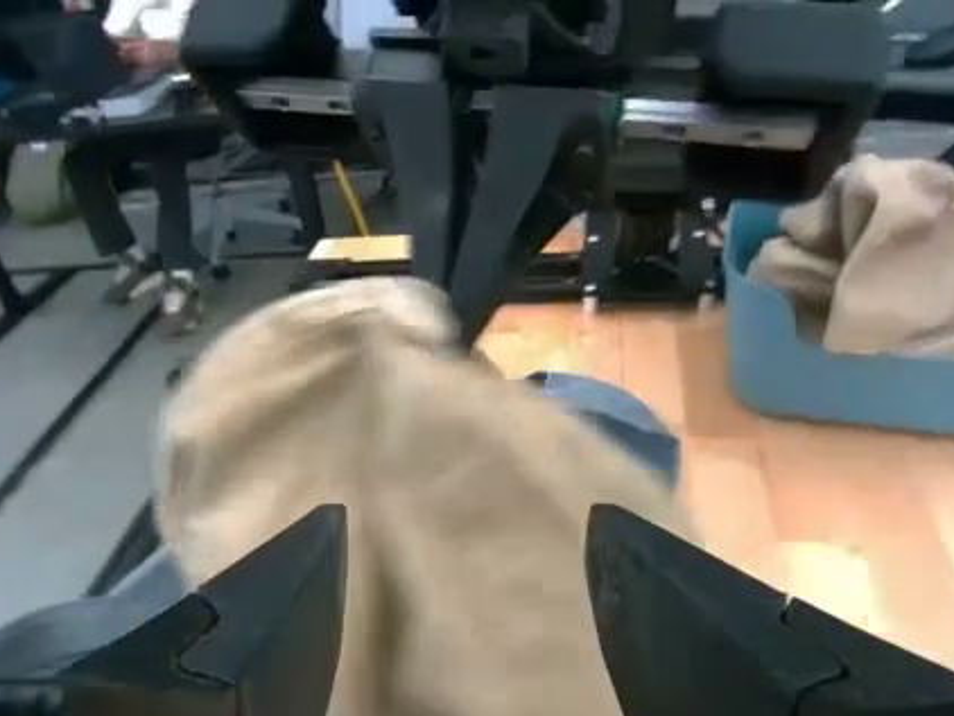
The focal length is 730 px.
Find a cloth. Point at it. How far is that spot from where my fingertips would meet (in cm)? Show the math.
Where the fingertips would meet: at (472, 541), depth ≈ 11.0 cm
Cloth: at (873, 258), depth ≈ 44.6 cm
Ahead = object depth - fingertip depth = 44.6 - 11.0 = 33.6 cm
Right of the fingertips ≈ 27.9 cm
Down from the fingertips ≈ -11.5 cm
Distance = √(ahead² + right² + down²) = √(33.6² + 27.9² + (-11.5)²) = 45.2 cm
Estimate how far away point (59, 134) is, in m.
1.96
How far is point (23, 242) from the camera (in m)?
3.49
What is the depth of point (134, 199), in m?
3.06
